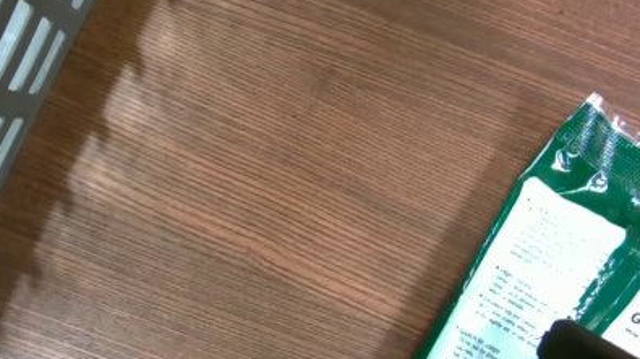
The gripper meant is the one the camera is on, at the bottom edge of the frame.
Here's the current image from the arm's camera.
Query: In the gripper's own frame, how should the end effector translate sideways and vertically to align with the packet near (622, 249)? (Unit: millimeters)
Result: Move 168 mm right and 70 mm down.
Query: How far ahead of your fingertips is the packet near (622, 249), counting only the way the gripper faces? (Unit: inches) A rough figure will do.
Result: 5 in from the fingertips.
